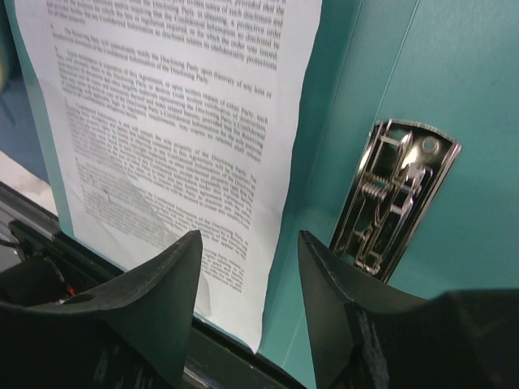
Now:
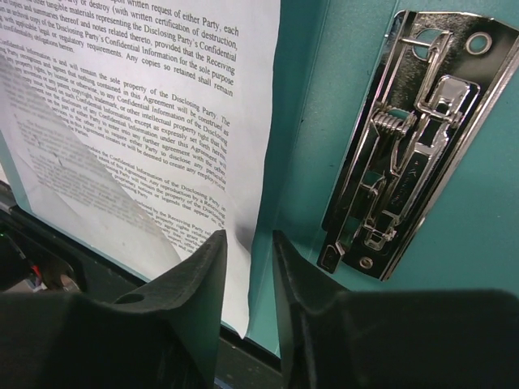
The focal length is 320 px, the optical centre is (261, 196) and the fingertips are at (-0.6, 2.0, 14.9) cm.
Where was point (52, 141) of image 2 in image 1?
[105, 181]
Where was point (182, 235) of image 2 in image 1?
[209, 262]
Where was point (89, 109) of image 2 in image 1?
[142, 160]
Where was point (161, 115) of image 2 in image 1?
[202, 169]
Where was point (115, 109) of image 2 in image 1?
[165, 162]
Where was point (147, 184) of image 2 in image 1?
[184, 220]
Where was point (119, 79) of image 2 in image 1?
[171, 141]
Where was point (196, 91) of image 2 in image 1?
[232, 155]
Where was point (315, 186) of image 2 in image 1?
[320, 229]
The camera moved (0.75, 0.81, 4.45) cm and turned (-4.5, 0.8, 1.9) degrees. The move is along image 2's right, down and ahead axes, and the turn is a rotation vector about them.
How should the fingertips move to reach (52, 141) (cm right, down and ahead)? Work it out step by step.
Match in image 1: (105, 181)
Lens distortion: small
With the camera's turn undone = (105, 181) rotated by (4.5, -0.8, -1.9) degrees = (98, 161)
Shift in x = 98 − 52 = 46 px
Pixels from centre = 98 − 261 = -163 px
Depth = (focal length × move right − pixels from centre × move ahead) ÷ shift = (320 × 0.75 − (-163) × 4.45) ÷ 46 = (240 − (-725.35)) ÷ 46 = 965.35 ÷ 46 = 21.0 cm
Right of the camera ≈ -14.0 cm
Down from the camera ≈ -3.7 cm
Offset = (right, down, depth) − fingertips = (-14.0, -3.7, 21.0) − (-0.6, 2.0, 14.9) = (-13.4, -5.7, 6.1) cm
Between the fingers? no
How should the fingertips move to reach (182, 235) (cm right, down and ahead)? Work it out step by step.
Match in image 1: (209, 262)
Lens distortion: small
With the camera's turn undone = (209, 262) rotated by (4.5, -0.8, -1.9) degrees = (207, 238)
Shift in x = 207 − 182 = 25 px
Pixels from centre = 207 − 261 = -54 px
Depth = (focal length × move right − pixels from centre × move ahead) ÷ shift = (320 × 0.75 − (-54) × 4.45) ÷ 25 = (240 − (-240.3)) ÷ 25 = 480.3 ÷ 25 = 19.2 cm
Right of the camera = (x − centre x) × depth ÷ focal length = (182 − 261) × 19.2 ÷ 320 = -4.7 cm
Down from the camera = (y − centre y) × depth ÷ focal length = (235 − 196) × 19.2 ÷ 320 = 2.3 cm
Offset = (right, down, depth) − fingertips = (-4.7, 2.3, 19.2) − (-0.6, 2.0, 14.9) = (-4.1, 0.3, 4.3) cm
Between the fingers? no
